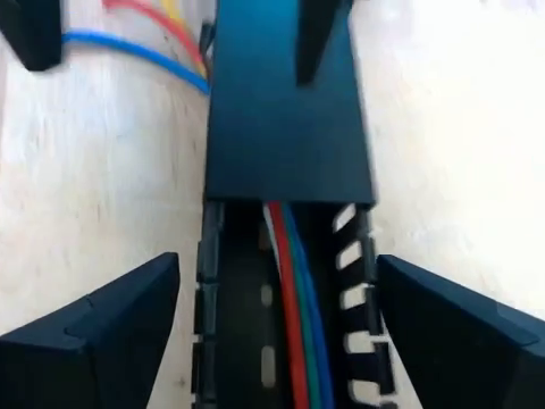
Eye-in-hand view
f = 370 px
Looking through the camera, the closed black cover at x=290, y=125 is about 0.117 m away.
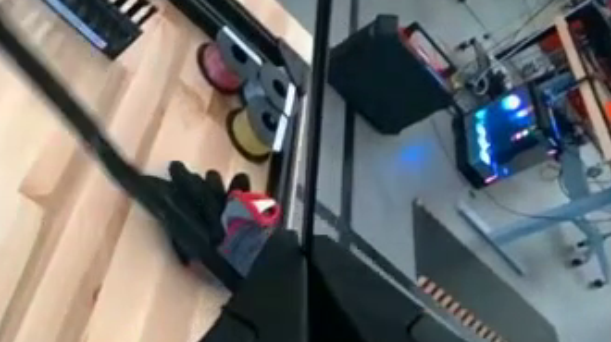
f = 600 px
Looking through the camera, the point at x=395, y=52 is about 2.921 m away.
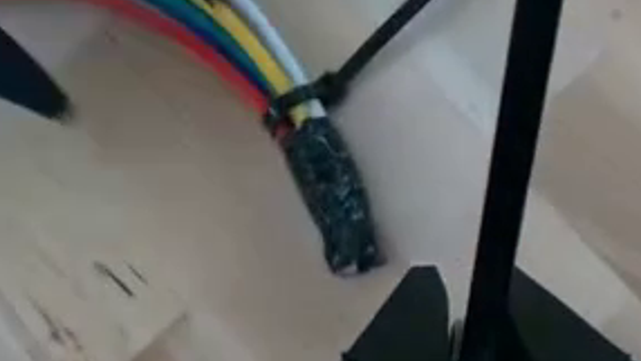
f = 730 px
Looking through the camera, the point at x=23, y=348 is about 0.216 m away.
